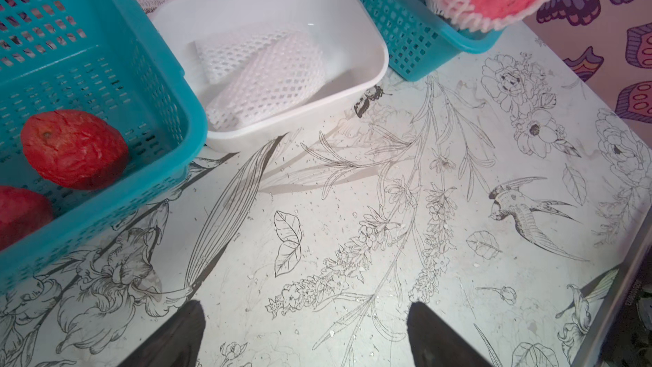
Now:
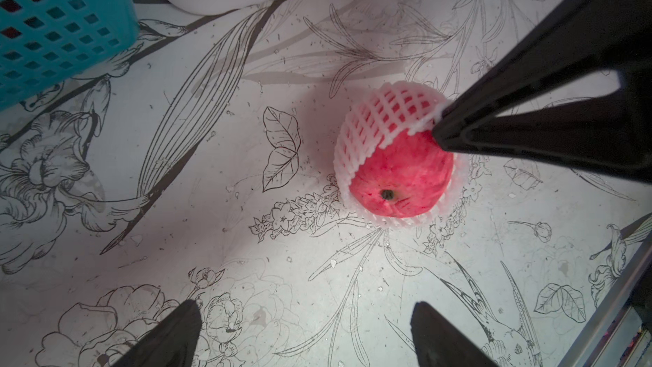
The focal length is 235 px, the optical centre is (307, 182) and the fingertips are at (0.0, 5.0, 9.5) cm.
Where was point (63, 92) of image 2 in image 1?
[137, 215]
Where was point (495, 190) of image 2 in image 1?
[461, 261]
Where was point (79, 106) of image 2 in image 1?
[147, 223]
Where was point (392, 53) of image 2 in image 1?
[367, 161]
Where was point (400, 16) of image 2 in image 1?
[371, 133]
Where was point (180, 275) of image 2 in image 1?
[214, 349]
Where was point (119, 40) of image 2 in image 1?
[178, 180]
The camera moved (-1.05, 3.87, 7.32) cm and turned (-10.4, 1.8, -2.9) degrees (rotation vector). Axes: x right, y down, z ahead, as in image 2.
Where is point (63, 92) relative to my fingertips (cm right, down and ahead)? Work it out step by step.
Match in image 1: (137, 215)
Lens distortion: small, but non-square pixels can throw off triangulation
Estimated depth ≈ 16.7 cm
Right of the camera ≈ -17.5 cm
Down from the camera ≈ -6.0 cm
From the fingertips = (right, down, depth) - fingertips = (-17.5, -6.0, 16.7) - (0.0, 5.0, 9.5) = (-17.5, -11.0, 7.2) cm
Between the fingers? no
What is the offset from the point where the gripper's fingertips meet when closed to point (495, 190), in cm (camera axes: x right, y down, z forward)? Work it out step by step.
Match in image 1: (461, 261)
Lens distortion: small
With the camera's turn undone = (461, 261) rotated by (10.4, -1.8, 2.9) degrees = (441, 222)
Parallax in x = 441 - 495 = -54 px
Pixels from centre = 441 - 307 = 134 px
Depth = (focal length × move right - pixels from centre × move ahead) / parallax = (235 × (-1.05) - 134 × 7.32) / (-54) = (-246.75 - 980.88) / (-54) = -1227.63 / (-54) = 22.7 cm
Right of the camera ≈ 18.3 cm
Down from the camera ≈ 0.7 cm
From the fingertips = (right, down, depth) - fingertips = (18.3, 0.7, 22.7) - (0.0, 5.0, 9.5) = (18.3, -4.3, 13.2) cm
Between the fingers? no
